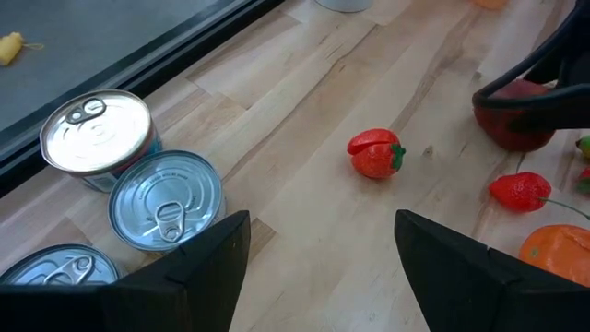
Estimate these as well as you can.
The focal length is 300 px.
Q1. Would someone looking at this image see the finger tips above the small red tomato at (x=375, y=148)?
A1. No.

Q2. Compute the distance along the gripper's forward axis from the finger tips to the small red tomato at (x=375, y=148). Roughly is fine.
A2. Looking down the gripper's axis, the fingertips are behind the small red tomato at (x=375, y=148) by 0.15 m.

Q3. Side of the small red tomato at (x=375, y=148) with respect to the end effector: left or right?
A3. The small red tomato at (x=375, y=148) is positioned to the gripper's right.

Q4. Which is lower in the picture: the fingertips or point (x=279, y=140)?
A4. In the picture, the fingertips appear lower than point (x=279, y=140).

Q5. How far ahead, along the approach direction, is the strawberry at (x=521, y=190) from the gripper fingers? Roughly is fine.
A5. Ignoring sideways offset, the strawberry at (x=521, y=190) is ahead of the fingertips along the tool axis by 0.14 m.

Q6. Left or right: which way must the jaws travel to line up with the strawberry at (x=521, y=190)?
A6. In the photo, the strawberry at (x=521, y=190) is found to the right of the gripper.

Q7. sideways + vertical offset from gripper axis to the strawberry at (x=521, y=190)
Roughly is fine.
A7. Aligning the claw with the strawberry at (x=521, y=190) in the end effector's frame takes 0.18 m to the right and 0.05 m down.

